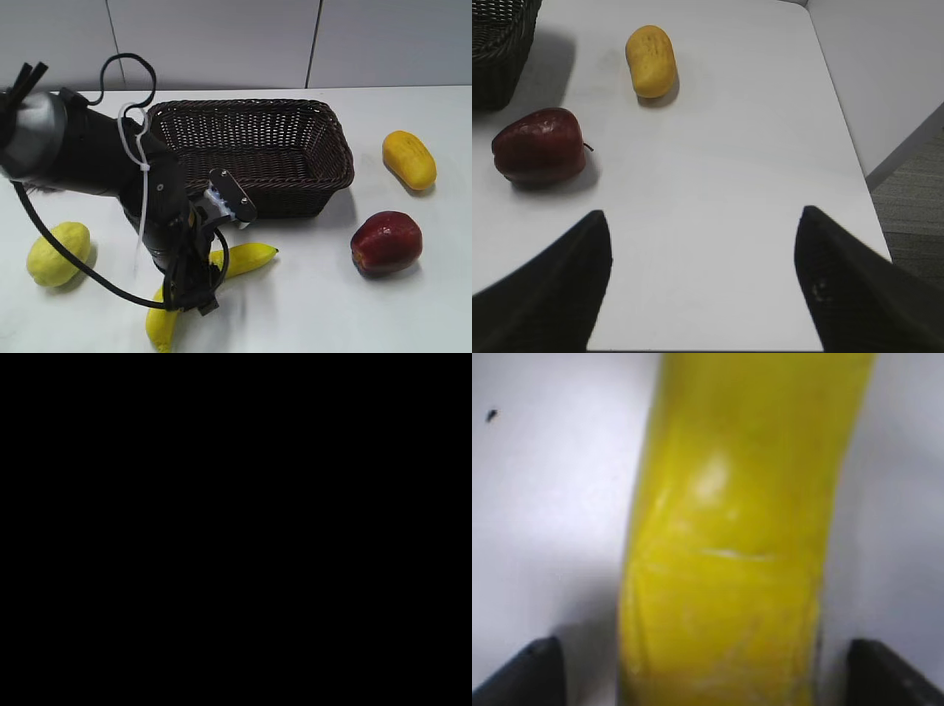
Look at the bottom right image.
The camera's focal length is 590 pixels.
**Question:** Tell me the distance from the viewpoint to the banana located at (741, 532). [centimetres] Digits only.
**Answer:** 9.8

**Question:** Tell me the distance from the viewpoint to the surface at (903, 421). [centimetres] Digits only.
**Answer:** 11.0

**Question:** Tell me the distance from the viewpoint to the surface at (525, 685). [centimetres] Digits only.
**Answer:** 9.8

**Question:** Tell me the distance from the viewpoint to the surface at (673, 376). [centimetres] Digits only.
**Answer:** 9.8

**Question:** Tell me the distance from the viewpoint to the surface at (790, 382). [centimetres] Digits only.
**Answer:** 9.5

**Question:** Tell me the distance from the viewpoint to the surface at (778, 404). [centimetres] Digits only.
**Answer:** 9.5

